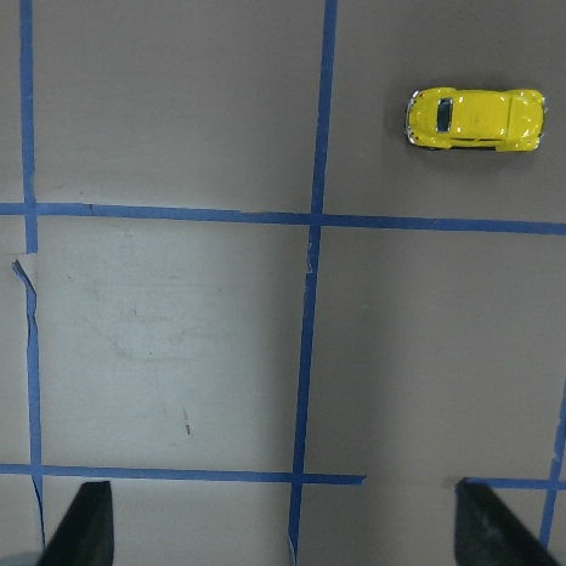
* **the yellow beetle car width estimate (centimeters):** 4.4
* **real length of the yellow beetle car (centimeters):** 10.6
